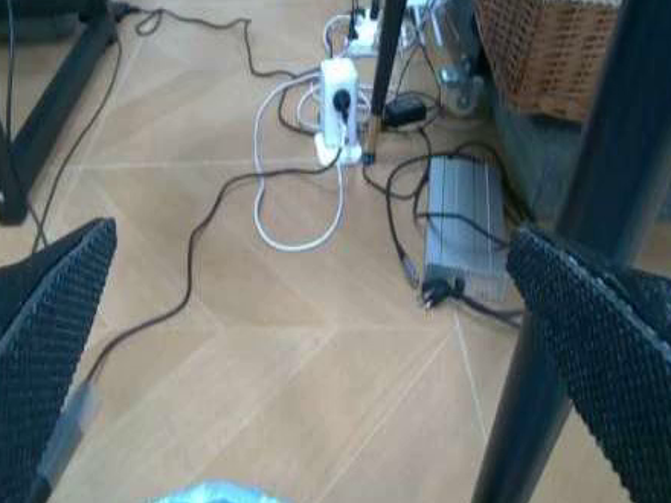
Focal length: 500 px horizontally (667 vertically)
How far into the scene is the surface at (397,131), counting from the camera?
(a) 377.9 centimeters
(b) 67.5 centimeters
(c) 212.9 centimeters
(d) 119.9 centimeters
(d)
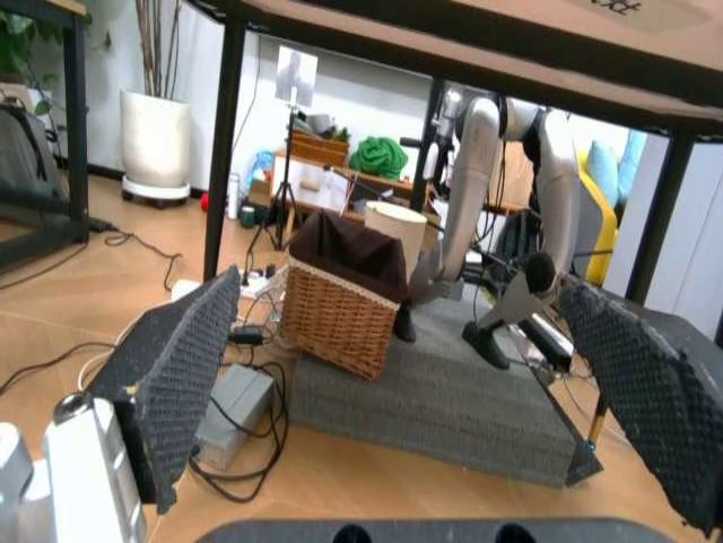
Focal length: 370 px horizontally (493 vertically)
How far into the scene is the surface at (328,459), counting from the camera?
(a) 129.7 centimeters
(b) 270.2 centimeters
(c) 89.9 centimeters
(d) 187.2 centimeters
(c)
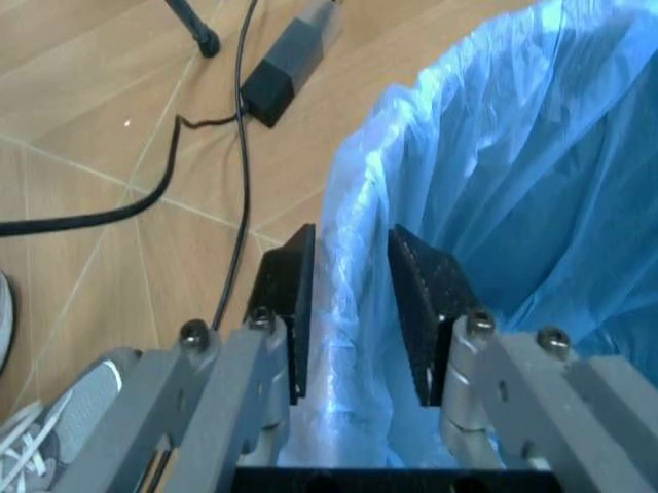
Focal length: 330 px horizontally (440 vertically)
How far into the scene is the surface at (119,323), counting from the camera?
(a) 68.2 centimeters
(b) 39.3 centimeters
(b)
